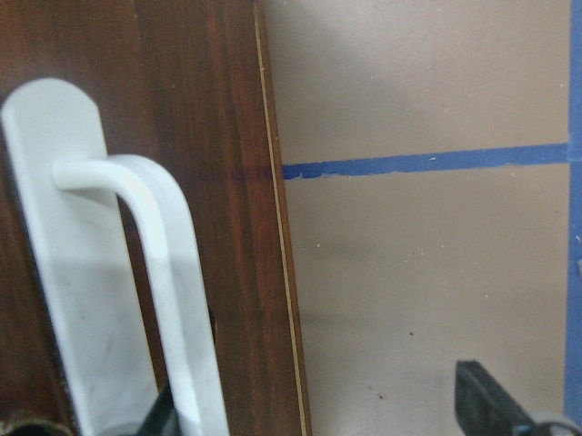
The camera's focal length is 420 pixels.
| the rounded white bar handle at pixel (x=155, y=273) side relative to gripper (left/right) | left |
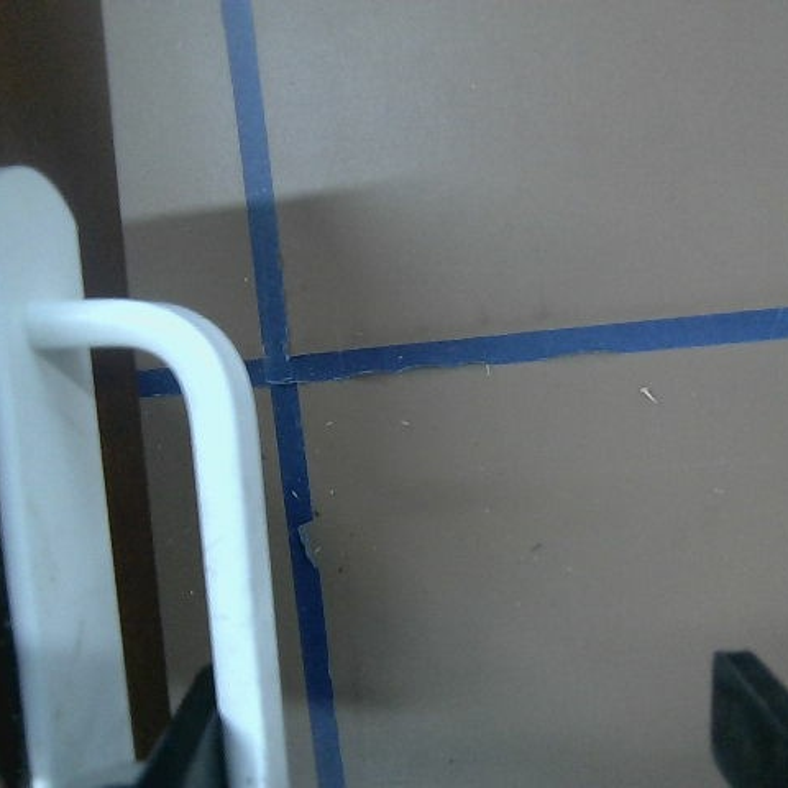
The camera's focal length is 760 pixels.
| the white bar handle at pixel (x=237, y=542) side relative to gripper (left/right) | left |
